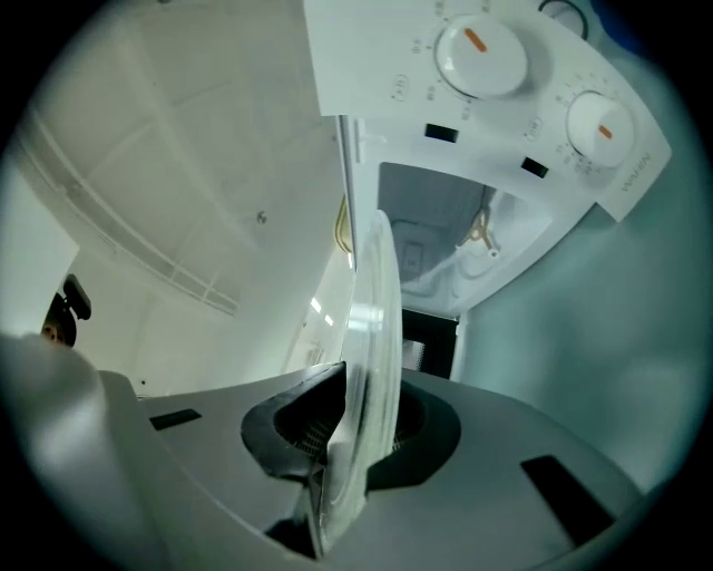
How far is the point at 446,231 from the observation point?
0.448 metres

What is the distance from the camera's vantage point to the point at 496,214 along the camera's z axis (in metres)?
0.221

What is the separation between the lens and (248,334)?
258.0cm

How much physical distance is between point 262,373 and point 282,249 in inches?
89.94

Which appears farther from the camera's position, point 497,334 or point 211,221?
point 211,221

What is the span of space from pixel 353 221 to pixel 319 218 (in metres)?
3.515

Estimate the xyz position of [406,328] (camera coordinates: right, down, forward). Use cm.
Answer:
(11.0, 10.4, 35.8)

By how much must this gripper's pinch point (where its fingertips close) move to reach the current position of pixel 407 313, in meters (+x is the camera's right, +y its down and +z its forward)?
(0.120, 0.019, 0.256)

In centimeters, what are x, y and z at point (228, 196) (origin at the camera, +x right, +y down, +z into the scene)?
(-194.2, -129.2, 204.3)

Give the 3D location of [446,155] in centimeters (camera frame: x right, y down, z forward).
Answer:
(7.0, -9.9, 10.5)

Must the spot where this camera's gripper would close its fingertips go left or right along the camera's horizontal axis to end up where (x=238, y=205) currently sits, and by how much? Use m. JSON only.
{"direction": "left", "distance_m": 1.894}

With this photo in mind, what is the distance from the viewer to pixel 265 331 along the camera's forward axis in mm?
2620

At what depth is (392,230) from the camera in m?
0.473

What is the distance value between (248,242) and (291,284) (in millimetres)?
1113

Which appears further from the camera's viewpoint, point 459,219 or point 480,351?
point 459,219

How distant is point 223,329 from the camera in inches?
98.95

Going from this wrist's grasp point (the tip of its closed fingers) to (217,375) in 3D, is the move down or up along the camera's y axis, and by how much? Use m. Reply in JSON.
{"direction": "down", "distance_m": 1.629}

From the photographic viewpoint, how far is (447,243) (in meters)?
0.424

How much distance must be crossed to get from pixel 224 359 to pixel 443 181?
365.8 centimetres

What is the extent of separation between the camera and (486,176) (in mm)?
105

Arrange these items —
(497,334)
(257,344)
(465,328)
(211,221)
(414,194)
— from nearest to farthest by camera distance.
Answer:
(497,334)
(465,328)
(414,194)
(211,221)
(257,344)

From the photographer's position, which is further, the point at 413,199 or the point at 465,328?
the point at 413,199

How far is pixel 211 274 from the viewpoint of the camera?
2136 millimetres

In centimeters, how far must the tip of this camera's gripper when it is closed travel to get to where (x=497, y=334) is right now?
27.2

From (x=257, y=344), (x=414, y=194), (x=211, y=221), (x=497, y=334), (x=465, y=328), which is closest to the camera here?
(x=497, y=334)

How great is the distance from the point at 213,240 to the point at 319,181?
2.588 m

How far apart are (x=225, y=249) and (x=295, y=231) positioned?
139.1 cm
